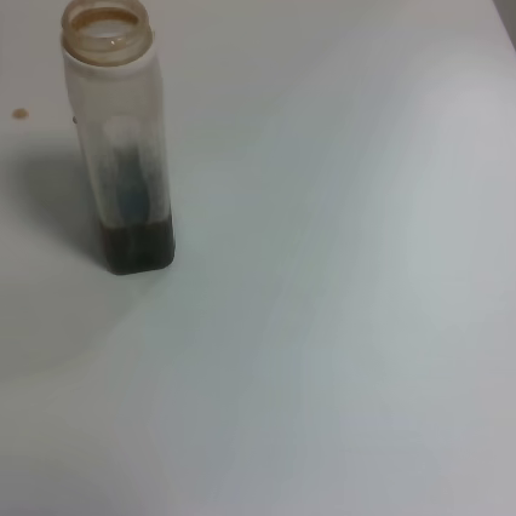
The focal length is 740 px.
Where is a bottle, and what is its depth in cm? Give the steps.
Location: (116, 131)
Edges: (77, 137), (164, 124)
Apparent size = sqrt((164 - 77)**2 + (137 - 124)**2) = 88 px
Actual size ~ 3.9 cm
Depth = focal length * actual size / apparent size = 740 * 3.9 / 88 = 32.8 cm
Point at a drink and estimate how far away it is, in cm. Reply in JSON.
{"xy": [136, 245], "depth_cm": 38.8}
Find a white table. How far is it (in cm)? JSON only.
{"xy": [384, 265], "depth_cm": 42.8}
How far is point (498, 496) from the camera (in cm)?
35.0
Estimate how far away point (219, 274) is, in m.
0.415
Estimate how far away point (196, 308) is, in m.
0.399
